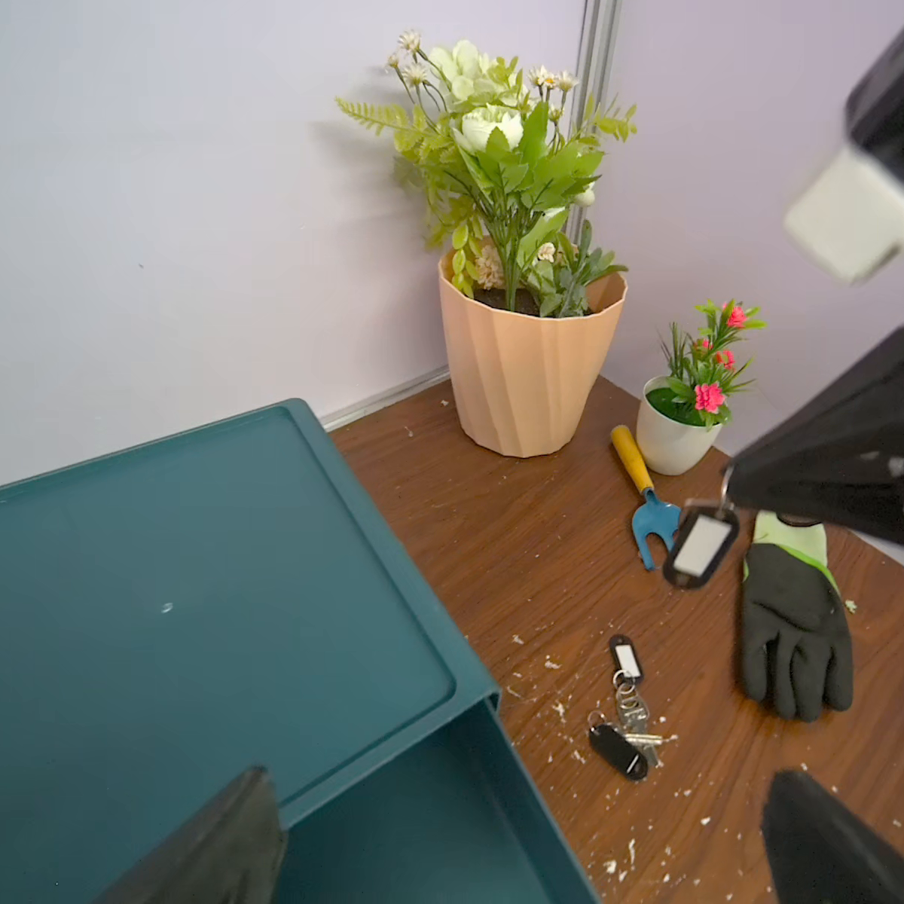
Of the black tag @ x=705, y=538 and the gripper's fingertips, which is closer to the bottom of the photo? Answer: the gripper's fingertips
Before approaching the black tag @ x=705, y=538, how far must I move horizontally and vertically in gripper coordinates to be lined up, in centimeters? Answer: right by 8.3, then down by 3.0
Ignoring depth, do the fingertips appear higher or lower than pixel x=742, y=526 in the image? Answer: lower
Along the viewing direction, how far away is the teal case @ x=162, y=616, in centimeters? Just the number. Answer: 19.5
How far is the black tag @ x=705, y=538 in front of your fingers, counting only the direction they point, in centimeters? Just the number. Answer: 12.9
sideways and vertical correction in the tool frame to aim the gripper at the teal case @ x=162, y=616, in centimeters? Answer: left by 13.8, then down by 4.0
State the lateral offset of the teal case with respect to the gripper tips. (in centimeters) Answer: left by 13.8
